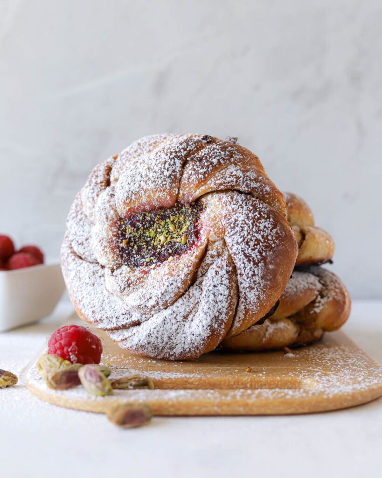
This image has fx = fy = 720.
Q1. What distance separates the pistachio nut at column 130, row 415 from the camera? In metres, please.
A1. I'd estimate 0.259 metres.

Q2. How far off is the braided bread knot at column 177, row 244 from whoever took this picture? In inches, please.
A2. The depth is 12.6 inches.

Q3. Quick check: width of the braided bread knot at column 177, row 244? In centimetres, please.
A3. Approximately 10.3 centimetres.

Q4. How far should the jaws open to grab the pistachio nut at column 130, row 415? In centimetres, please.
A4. About 0.9 centimetres across.

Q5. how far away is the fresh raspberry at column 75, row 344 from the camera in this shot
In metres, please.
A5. 0.301 metres from the camera.

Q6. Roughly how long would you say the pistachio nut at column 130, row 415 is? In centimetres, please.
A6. Roughly 1.6 centimetres at its longest.

